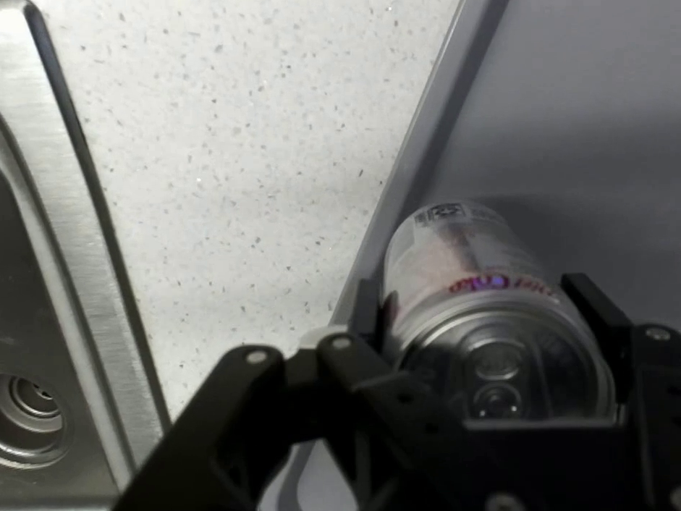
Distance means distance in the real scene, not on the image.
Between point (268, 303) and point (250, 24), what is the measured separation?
0.14m

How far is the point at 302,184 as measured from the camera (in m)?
0.26

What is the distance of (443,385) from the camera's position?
13.2 cm

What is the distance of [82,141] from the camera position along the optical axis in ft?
0.87

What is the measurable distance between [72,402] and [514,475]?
51.4 centimetres

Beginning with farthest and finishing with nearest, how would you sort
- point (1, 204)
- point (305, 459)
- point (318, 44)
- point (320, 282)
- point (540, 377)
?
1. point (1, 204)
2. point (305, 459)
3. point (320, 282)
4. point (318, 44)
5. point (540, 377)

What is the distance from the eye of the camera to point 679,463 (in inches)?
2.87

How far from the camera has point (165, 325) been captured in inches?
11.91

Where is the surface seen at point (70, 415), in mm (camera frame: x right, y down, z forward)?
(-249, 149, 509)

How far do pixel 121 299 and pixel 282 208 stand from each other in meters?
0.10

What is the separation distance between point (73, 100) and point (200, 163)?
0.213 feet

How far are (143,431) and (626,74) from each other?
1.068 feet

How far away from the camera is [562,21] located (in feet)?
0.73

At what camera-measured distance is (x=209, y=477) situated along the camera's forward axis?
0.278 ft

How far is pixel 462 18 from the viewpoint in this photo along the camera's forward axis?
0.696 feet

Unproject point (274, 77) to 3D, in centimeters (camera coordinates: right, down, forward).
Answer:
(-3.0, -8.3, 24.6)

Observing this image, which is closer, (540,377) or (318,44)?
(540,377)

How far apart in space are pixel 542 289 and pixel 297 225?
0.16 m

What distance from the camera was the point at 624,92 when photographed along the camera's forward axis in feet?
0.75

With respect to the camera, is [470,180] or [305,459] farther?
[305,459]

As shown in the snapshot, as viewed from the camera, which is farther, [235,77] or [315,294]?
[315,294]

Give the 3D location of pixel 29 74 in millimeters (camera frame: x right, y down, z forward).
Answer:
(-144, -84, 255)

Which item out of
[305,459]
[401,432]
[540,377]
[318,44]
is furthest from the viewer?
[305,459]
